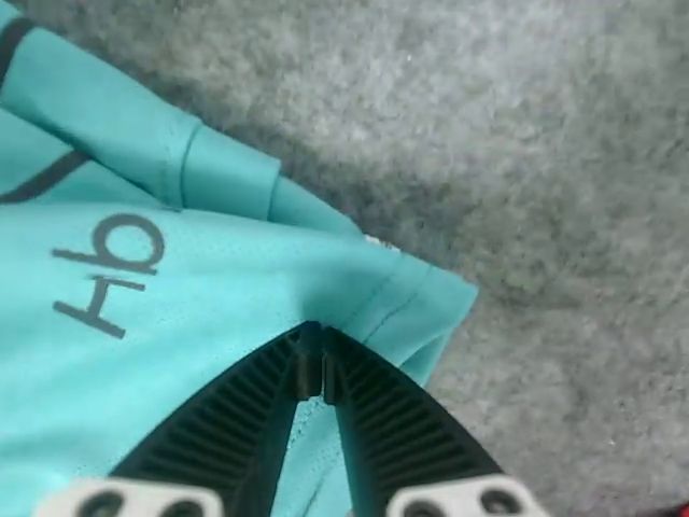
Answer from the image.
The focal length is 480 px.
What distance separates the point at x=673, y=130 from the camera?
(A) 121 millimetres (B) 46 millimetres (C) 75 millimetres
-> (A) 121 millimetres
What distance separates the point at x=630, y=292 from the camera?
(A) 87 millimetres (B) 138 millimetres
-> (B) 138 millimetres
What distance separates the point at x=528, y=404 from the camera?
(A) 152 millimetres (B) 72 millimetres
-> (A) 152 millimetres
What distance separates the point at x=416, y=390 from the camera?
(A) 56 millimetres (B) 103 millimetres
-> (B) 103 millimetres
